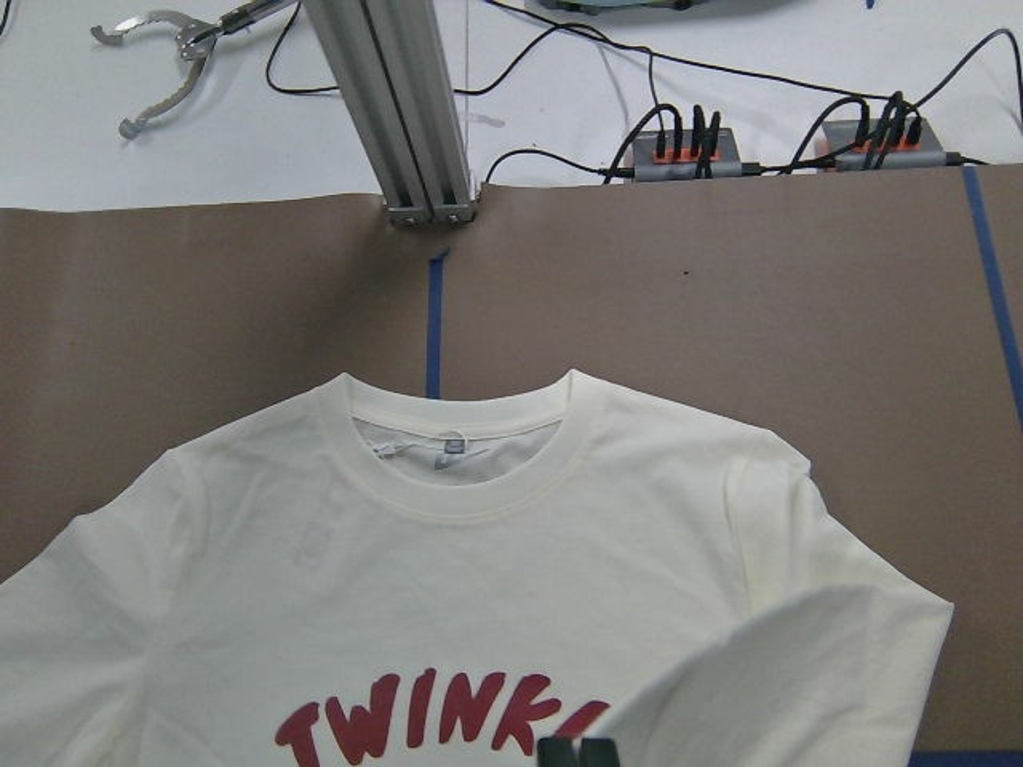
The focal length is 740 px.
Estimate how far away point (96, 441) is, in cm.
53.2
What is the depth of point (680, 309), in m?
0.53
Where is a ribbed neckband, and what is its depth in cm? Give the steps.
Position in the image: (566, 403)
Endpoints: (332, 449), (583, 445)
Span in pixels = √((583 - 332)² + (449 - 445)²) = 251 px
Actual span ≈ 17.4 cm
Distance = focal length · actual span / span in pixels = 740 · 17.4 / 251 = 51.3 cm
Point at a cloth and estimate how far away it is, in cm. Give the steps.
Position in the image: (363, 574)
Endpoints: (24, 568), (894, 568)
Span in pixels = 894 - 24 = 870 px
Actual span ≈ 57.2 cm
Distance = focal length · actual span / span in pixels = 740 · 57.2 / 870 = 48.7 cm
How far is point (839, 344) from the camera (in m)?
0.52
